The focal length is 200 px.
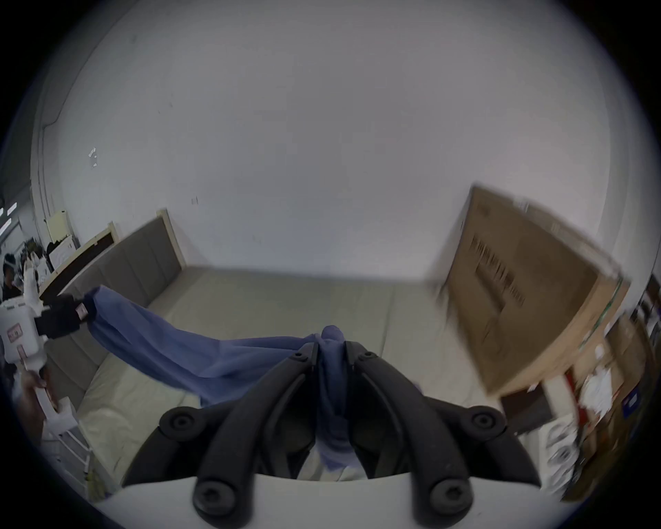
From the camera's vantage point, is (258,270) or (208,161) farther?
(258,270)

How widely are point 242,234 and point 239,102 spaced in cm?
60.1

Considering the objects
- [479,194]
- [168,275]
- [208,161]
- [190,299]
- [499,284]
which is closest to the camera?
[499,284]

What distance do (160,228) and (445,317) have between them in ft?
4.80

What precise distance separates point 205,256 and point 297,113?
2.937ft

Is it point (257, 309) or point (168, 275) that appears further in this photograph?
point (168, 275)

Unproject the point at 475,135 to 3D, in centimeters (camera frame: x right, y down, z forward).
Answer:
(55.2, -49.0, 49.9)

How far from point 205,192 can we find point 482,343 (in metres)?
1.30

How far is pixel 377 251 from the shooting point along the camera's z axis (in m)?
0.84

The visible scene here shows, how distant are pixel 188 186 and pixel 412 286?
1192mm

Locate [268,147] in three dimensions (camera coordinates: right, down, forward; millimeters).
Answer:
(-241, -455, 649)

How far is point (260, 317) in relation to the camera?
0.69 meters

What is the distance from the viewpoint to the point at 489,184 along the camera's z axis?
59.0 centimetres

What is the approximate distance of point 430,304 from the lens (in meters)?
0.74

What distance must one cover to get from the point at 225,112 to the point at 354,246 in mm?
814

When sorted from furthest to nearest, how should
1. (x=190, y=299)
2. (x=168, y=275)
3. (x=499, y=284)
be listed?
1. (x=168, y=275)
2. (x=190, y=299)
3. (x=499, y=284)

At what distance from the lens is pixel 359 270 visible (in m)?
0.91

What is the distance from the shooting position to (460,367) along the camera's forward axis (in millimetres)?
483

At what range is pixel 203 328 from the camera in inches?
24.79

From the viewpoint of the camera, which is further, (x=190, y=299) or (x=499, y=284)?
(x=190, y=299)

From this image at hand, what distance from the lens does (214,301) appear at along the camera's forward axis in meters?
0.76

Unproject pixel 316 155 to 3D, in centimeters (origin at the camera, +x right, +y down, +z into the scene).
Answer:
(-5.3, -40.4, 65.2)

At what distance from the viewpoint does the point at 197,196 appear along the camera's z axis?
2.592 ft
